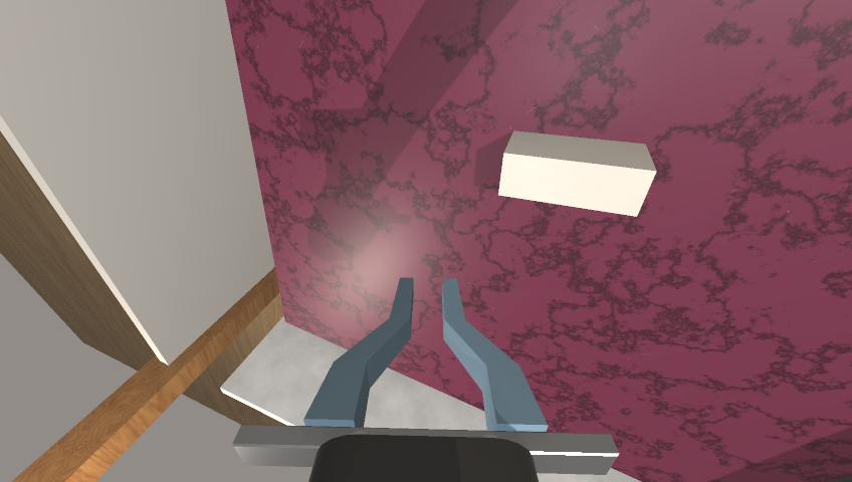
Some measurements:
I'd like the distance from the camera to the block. Close to 0.263 m.
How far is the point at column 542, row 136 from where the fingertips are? The fingertips are 0.216 m from the point at column 542, row 136.
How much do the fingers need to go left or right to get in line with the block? I'd say 0.116 m right.
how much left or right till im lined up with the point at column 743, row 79 Something like 0.225 m right.
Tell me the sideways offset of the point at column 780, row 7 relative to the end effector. It comes to 0.224 m right.
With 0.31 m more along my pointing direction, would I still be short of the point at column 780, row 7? No
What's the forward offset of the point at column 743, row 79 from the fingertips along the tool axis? 0.149 m ahead.
